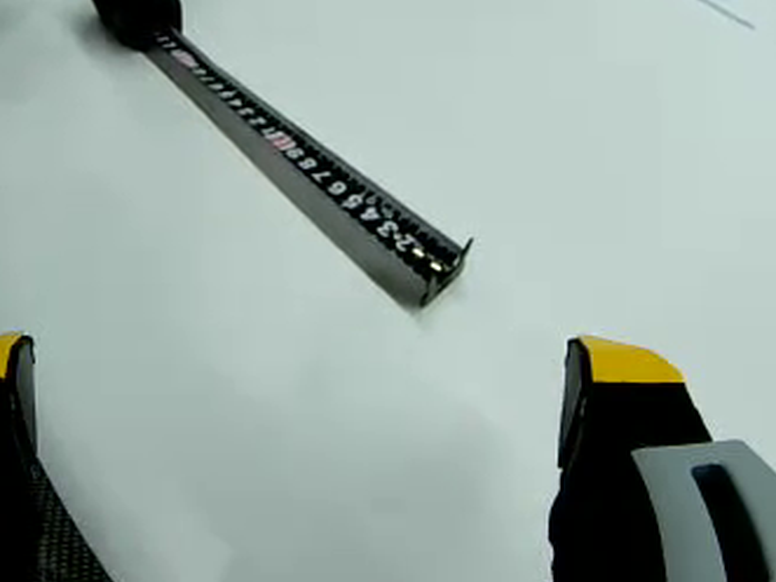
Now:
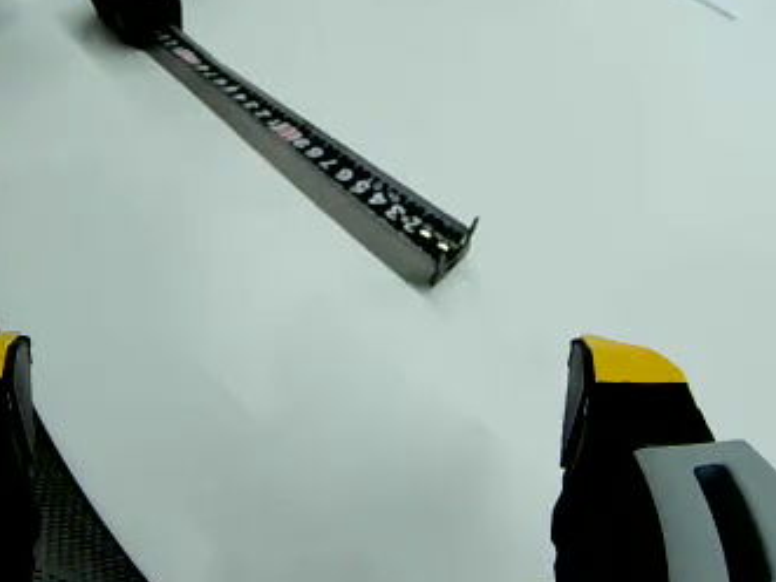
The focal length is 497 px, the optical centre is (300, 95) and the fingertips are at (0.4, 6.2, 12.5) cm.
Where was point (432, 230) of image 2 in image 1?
[424, 250]
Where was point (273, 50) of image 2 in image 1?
[274, 57]
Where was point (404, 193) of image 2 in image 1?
[398, 209]
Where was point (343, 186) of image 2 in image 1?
[335, 200]
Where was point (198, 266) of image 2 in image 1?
[188, 277]
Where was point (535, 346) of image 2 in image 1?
[534, 357]
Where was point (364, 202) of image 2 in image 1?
[356, 218]
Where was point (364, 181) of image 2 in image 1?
[357, 195]
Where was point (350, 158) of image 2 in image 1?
[344, 170]
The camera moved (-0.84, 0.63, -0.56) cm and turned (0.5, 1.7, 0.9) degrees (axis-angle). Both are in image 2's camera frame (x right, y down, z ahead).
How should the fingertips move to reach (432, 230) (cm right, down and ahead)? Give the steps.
In image 1: (424, 250)
Lens distortion: small
Corrected for the turn = (424, 250) rotated by (-0.5, -1.7, -0.9) degrees = (411, 252)
Parallax in y = 252 - 230 = 22 px
Pixels from centre = 252 - 95 = 157 px
Depth = (focal length * move down - pixels from centre * move ahead) / parallax = (497 * 0.63 - 157 * (-0.56)) / 22 = (313.11 - (-87.92)) / 22 = 401.03 / 22 = 18.2 cm
Right of the camera ~ 5.1 cm
Down from the camera ~ 5.2 cm
Offset = (right, down, depth) - fingertips = (5.1, 5.2, 18.2) - (0.4, 6.2, 12.5) = (4.7, -1.0, 5.7) cm
If I closed now, would that point be between the fingertips? no
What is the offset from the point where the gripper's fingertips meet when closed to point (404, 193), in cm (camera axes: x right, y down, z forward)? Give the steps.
In image 1: (398, 209)
Lens distortion: small
Corrected for the turn = (398, 209) rotated by (-0.5, -1.7, -0.9) degrees = (385, 212)
Parallax in x = 385 - 404 = -19 px
Pixels from centre = 385 - 300 = 85 px
Depth = (focal length * move right - pixels from centre * move ahead) / parallax = (497 * (-0.84) - 85 * (-0.56)) / (-19) = (-417.48 - (-47.6)) / (-19) = -369.88 / (-19) = 19.5 cm
Right of the camera ~ 4.2 cm
Down from the camera ~ 4.0 cm
Offset = (right, down, depth) - fingertips = (4.2, 4.0, 19.5) - (0.4, 6.2, 12.5) = (3.8, -2.2, 7.0) cm
If I closed now, would that point be between the fingertips? no
